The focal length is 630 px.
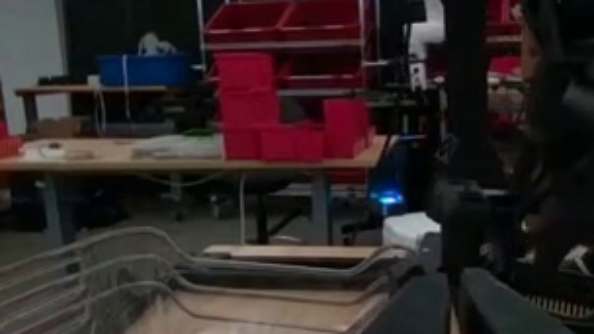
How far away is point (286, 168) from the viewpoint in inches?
98.34

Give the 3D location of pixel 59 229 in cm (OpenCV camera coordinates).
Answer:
(-110.4, 30.2, 321.9)

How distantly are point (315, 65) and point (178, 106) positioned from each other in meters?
1.035

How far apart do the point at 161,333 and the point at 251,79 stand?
1981 millimetres

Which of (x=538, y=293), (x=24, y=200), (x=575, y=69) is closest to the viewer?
(x=575, y=69)

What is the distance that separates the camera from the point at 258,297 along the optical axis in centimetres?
76.8

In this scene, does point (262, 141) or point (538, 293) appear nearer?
point (538, 293)

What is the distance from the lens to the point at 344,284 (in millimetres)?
785

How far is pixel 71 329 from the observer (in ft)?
1.575

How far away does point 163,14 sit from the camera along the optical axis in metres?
5.376

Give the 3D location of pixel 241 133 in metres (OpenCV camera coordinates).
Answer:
(-0.208, -0.130, 2.602)

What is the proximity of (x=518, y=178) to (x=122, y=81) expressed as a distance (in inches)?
174.97

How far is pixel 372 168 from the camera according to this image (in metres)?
2.474

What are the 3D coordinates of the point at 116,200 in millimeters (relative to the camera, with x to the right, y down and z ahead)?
(-1008, 195, 3833)

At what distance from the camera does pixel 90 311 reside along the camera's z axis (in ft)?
1.635

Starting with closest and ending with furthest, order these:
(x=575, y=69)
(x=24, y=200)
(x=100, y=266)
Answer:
(x=575, y=69)
(x=100, y=266)
(x=24, y=200)

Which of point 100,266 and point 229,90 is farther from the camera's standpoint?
point 229,90

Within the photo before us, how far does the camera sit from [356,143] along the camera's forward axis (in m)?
2.626

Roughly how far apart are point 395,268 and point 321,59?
3.466 meters

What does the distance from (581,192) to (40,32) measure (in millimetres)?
5741

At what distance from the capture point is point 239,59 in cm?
260.4

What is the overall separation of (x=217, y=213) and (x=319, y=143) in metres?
1.465
